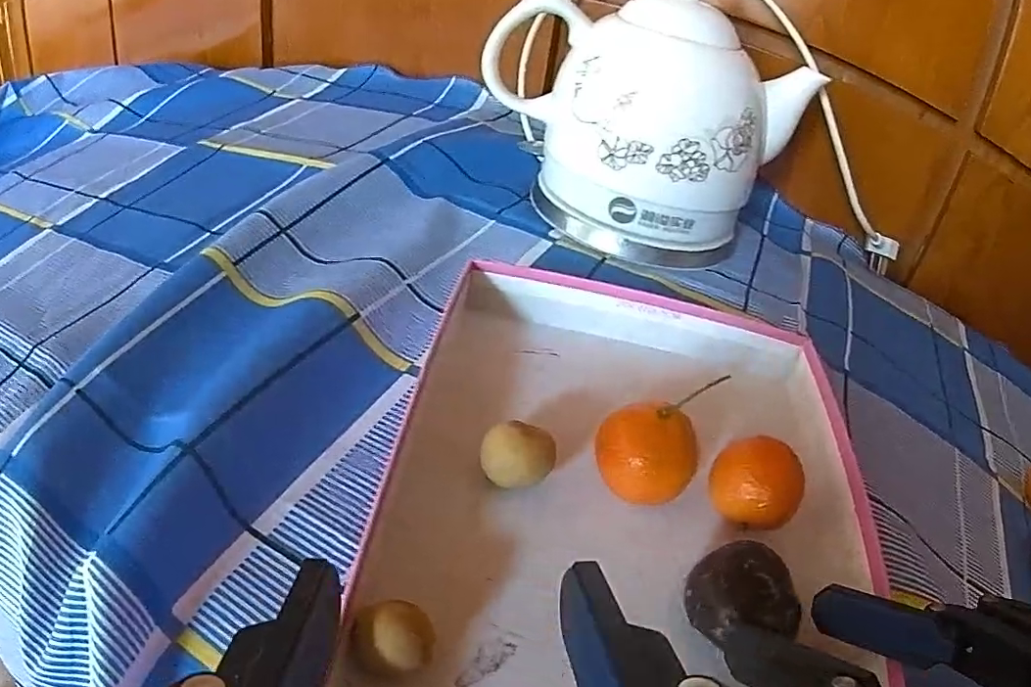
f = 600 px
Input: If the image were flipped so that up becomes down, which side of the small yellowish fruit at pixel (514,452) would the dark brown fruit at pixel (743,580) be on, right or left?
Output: right
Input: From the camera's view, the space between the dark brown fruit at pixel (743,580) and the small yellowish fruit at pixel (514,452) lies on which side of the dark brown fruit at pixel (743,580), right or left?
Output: left
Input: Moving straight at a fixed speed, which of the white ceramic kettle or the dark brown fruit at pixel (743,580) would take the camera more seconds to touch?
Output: the white ceramic kettle
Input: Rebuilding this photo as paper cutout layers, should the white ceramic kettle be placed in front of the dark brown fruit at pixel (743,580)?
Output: no
